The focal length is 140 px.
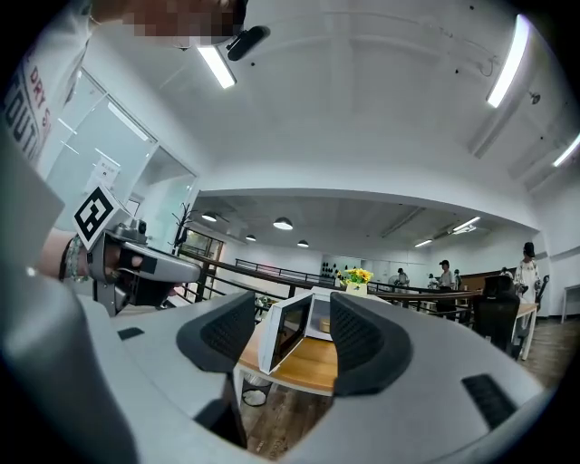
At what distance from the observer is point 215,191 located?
231.2 centimetres

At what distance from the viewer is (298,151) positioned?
6.698ft

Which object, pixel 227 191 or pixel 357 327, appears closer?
pixel 357 327

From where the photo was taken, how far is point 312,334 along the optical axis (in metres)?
0.612

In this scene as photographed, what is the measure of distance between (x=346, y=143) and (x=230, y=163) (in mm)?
2149

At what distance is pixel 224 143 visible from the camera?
2633 mm

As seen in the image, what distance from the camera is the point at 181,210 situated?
199.1 cm

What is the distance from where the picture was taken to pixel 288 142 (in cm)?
218.8

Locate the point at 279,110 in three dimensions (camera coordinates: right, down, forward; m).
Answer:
(-0.208, -2.134, 1.958)

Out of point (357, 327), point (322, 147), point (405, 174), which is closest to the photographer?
point (357, 327)

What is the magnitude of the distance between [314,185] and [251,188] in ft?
3.160

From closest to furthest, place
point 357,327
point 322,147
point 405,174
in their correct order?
point 357,327, point 405,174, point 322,147

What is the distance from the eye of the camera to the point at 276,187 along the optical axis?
1893 mm

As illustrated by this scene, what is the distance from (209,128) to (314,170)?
7.908ft

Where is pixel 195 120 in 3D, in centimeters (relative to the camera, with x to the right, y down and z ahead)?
(-188.7, -215.9, 192.8)

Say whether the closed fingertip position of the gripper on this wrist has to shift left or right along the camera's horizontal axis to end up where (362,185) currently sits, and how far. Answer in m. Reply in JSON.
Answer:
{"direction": "right", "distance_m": 0.890}

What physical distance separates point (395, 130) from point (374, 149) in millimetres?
721

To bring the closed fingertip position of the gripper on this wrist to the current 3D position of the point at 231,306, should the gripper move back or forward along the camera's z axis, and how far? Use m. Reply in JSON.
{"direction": "back", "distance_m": 0.040}

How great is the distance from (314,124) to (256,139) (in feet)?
3.992

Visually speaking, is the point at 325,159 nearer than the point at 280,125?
Yes

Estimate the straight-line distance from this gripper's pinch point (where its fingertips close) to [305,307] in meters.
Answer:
0.565

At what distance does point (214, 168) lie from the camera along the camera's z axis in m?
2.562

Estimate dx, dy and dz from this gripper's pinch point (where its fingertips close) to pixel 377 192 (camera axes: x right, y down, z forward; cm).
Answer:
(105.5, -51.8, 137.3)

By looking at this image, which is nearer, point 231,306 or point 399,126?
point 231,306

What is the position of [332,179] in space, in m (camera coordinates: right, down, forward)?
(0.533, -0.665, 1.692)

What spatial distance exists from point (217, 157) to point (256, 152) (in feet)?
3.546

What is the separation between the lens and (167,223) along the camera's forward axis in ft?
6.451
